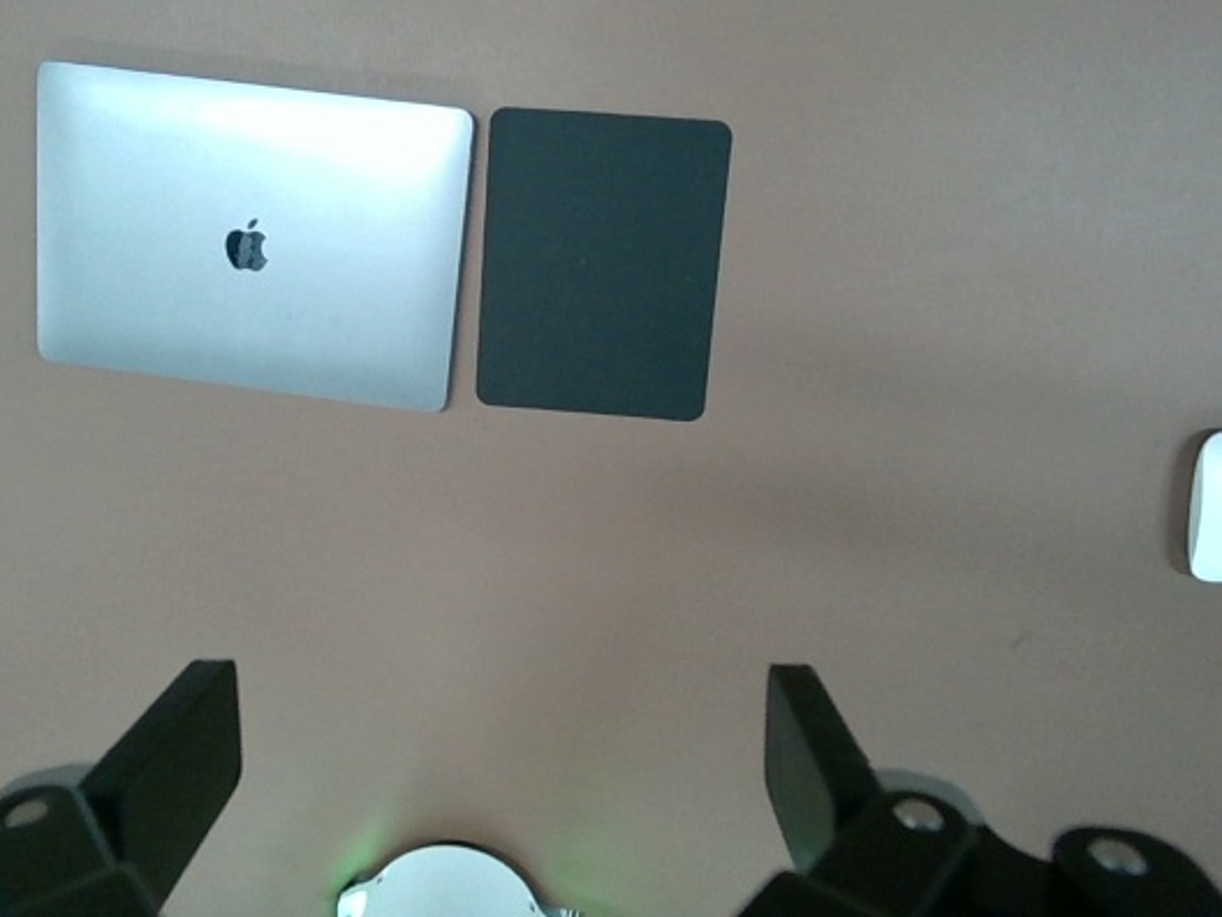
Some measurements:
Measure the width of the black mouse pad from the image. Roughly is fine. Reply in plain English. roughly 16 cm
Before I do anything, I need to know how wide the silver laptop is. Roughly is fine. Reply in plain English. 21 cm
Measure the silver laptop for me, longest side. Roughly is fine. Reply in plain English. Around 31 cm, longest side.
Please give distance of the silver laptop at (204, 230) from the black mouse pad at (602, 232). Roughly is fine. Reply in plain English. I'd say 28 cm.
